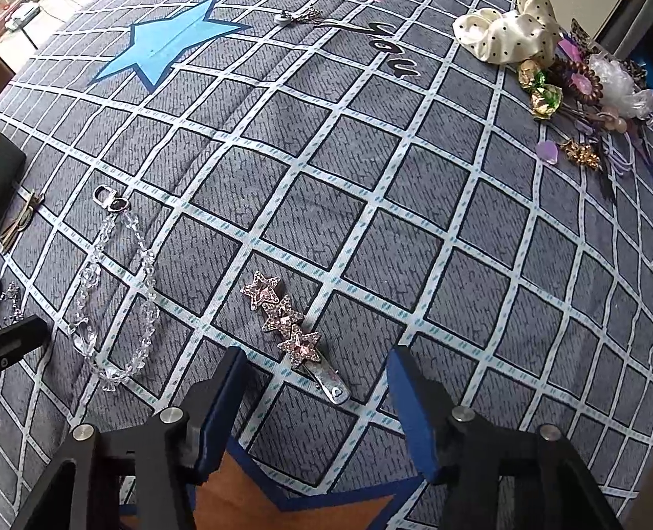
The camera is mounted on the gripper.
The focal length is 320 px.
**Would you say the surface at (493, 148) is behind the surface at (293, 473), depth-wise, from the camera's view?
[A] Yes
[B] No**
A

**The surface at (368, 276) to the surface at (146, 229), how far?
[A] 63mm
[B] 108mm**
B

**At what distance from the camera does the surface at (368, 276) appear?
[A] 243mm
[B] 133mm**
B

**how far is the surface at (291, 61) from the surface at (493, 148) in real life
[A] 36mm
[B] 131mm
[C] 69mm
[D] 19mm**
B

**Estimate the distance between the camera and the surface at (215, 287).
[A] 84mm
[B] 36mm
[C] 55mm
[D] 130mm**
D

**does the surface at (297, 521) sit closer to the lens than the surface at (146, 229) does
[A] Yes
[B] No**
A

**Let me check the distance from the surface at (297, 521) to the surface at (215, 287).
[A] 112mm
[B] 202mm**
A

